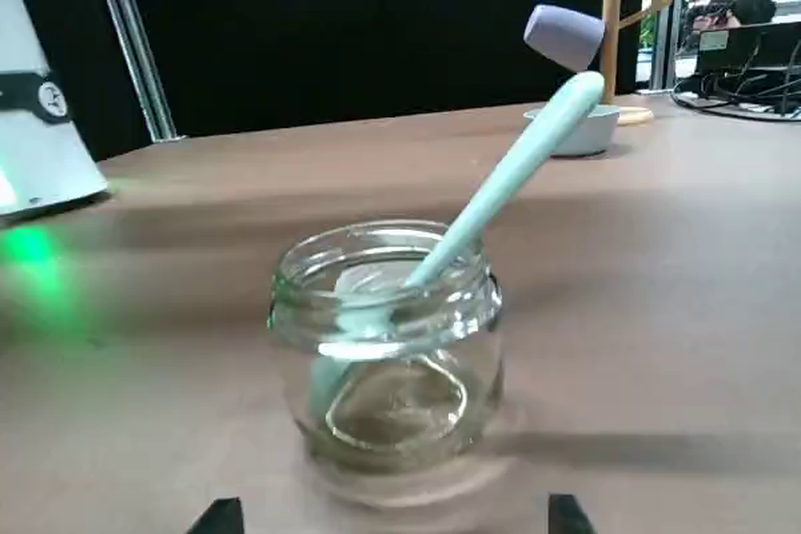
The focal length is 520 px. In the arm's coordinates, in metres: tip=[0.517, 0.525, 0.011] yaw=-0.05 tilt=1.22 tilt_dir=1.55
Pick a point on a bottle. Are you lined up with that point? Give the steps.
Bottle: at (387, 353)
Spot straight below the gripper: (404, 528)
Gap right in the image ≈ 0.000 m
Gap up in the image ≈ 0.023 m
Image right, in the arm's axes = (cos(yaw), sin(yaw)) = (cos(-0.05), sin(-0.05)) = (0.999, -0.050)
Image up, in the arm's axes = (-sin(yaw), cos(yaw)) = (0.050, 0.999)
Move = gap right × image right + gap up × image up = 0.000 × (0.999, -0.050) + 0.023 × (0.050, 0.999) = (0.001, 0.023) m
Goal = tip + move = (0.517, 0.525) + (0.001, 0.023) = (0.518, 0.548) m
Length of the move = √(0.001² + 0.023²) = 0.023 m
Lined up (within 0.02 m)? 0.023 ≥ 0.02, so no
